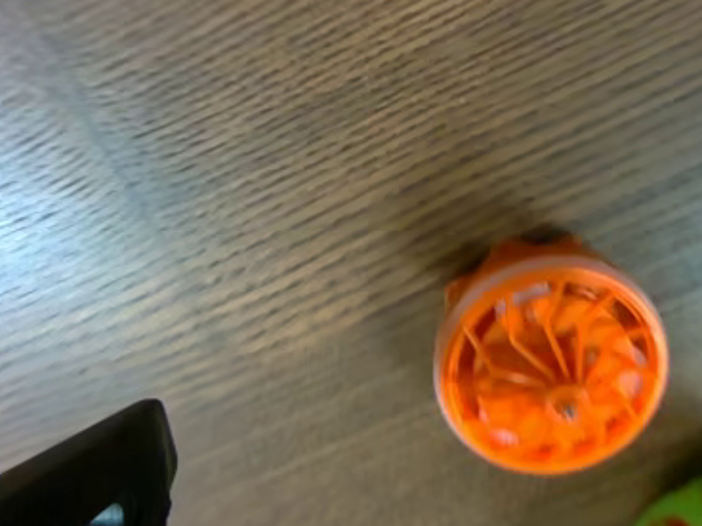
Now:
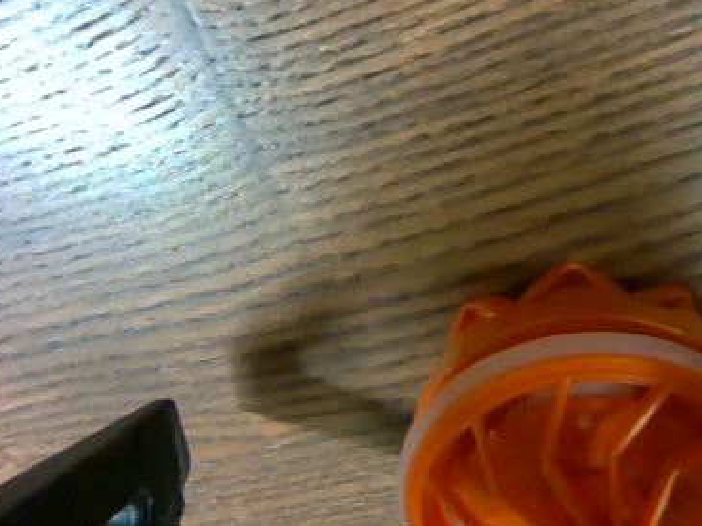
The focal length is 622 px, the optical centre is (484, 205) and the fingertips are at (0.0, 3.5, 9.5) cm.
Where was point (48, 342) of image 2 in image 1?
[4, 362]
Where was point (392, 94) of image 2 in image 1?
[224, 160]
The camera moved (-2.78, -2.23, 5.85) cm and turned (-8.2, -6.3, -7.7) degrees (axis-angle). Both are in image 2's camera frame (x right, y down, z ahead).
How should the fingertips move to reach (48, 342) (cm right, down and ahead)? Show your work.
Match in image 1: (4, 362)
Lens distortion: small
With the camera's turn undone = (4, 362) rotated by (8.2, 6.3, 7.7) degrees = (103, 207)
Disparity in y = 207 - 342 = -135 px
Pixels from centre = 207 - 205 = 2 px
Depth = (focal length · move down - pixels from centre · move ahead) / disparity = (622 · (-2.23) - 2 · 5.85) / (-135) = (-1387.06 - 11.7) / (-135) = -1398.76 / (-135) = 10.4 cm
Right of the camera = (x - centre x) · depth / focal length = (48 - 484) · 10.4 / 622 = -7.3 cm
Down from the camera = (y - centre y) · depth / focal length = (342 - 205) · 10.4 / 622 = 2.3 cm
Offset = (right, down, depth) - fingertips = (-7.3, 2.3, 10.4) - (0.0, 3.5, 9.5) = (-7.3, -1.2, 0.9) cm
Between the fingers? no
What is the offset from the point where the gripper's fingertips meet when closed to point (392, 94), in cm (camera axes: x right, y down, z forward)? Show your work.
Match in image 1: (224, 160)
Lens distortion: small
With the camera's turn undone = (224, 160) rotated by (8.2, 6.3, 7.7) degrees = (310, 43)
Disparity in x = 310 - 392 = -82 px
Pixels from centre = 310 - 484 = -174 px
Depth = (focal length · move right - pixels from centre · move ahead) / disparity = (622 · (-2.78) - (-174) · 5.85) / (-82) = (-1729.16 - (-1017.9)) / (-82) = -711.26 / (-82) = 8.7 cm
Right of the camera = (x - centre x) · depth / focal length = (392 - 484) · 8.7 / 622 = -1.3 cm
Down from the camera = (y - centre y) · depth / focal length = (94 - 205) · 8.7 / 622 = -1.6 cm
Offset = (right, down, depth) - fingertips = (-1.3, -1.6, 8.7) - (0.0, 3.5, 9.5) = (-1.3, -5.1, -0.8) cm
Between the fingers? no
